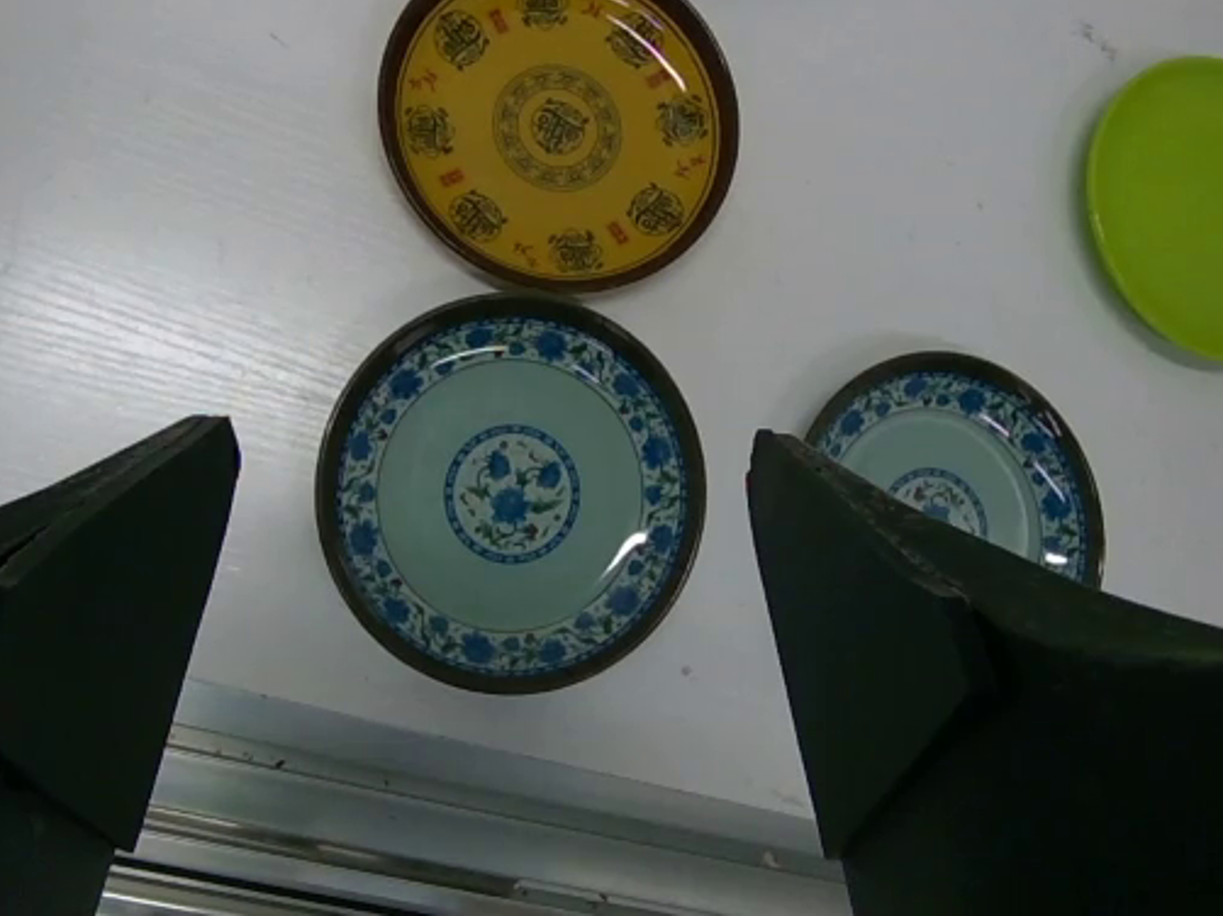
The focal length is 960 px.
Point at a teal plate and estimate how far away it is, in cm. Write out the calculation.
Pixel: (510, 464)
Opposite edges: (510, 298), (510, 693)
Apparent span = 693 - 298 = 395 px
Real span ~ 14.9 cm
Depth = focal length * real span / apparent span = 960 * 14.9 / 395 = 36.2 cm
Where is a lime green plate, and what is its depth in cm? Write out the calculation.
Pixel: (1197, 147)
Opposite edges: (1194, 59), (1194, 352)
Apparent span = 352 - 59 = 293 px
Real span ~ 14.5 cm
Depth = focal length * real span / apparent span = 960 * 14.5 / 293 = 47.5 cm
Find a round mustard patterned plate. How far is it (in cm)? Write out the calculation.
Pixel: (559, 113)
Opposite edges: (381, 115), (736, 115)
Apparent span = 736 - 381 = 355 px
Real span ~ 15.0 cm
Depth = focal length * real span / apparent span = 960 * 15.0 / 355 = 40.6 cm
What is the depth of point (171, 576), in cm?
12.7
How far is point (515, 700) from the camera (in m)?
0.368
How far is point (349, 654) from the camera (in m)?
0.358
